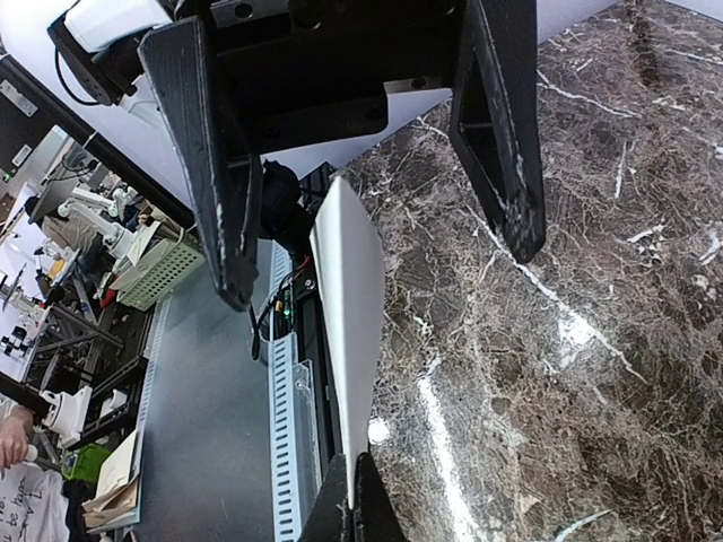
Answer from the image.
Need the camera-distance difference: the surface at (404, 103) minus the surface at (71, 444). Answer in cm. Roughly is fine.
-11

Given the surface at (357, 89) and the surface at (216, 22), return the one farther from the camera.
surface at (357, 89)

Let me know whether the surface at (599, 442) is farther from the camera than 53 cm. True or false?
False.

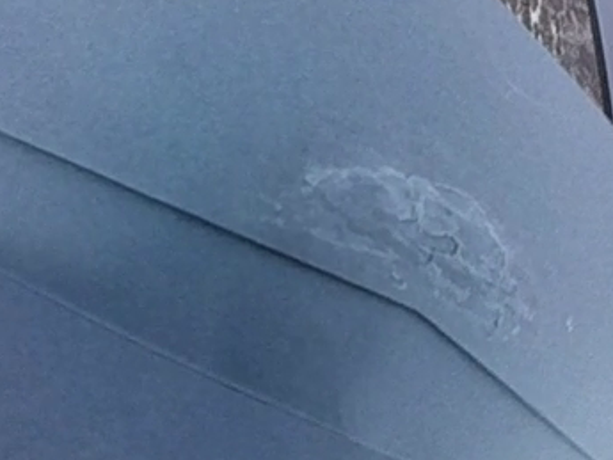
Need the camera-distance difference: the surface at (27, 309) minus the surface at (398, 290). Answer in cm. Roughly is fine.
-4

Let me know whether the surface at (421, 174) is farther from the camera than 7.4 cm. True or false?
True.

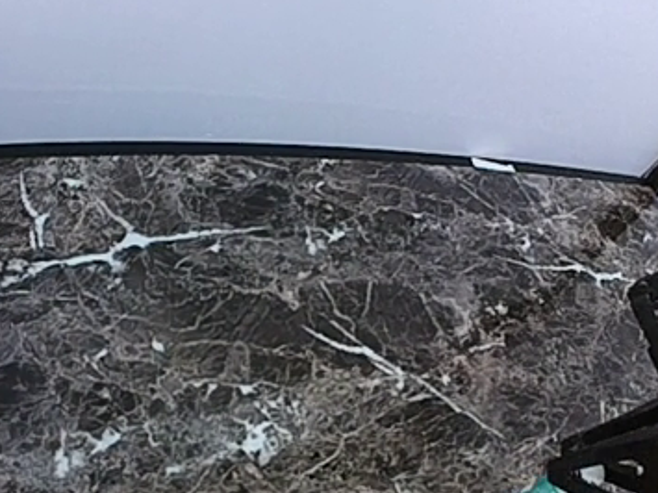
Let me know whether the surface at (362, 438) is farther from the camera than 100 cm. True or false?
False.

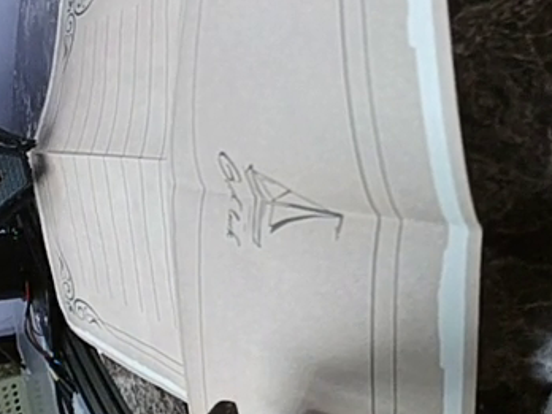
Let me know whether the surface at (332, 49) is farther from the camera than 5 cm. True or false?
True.

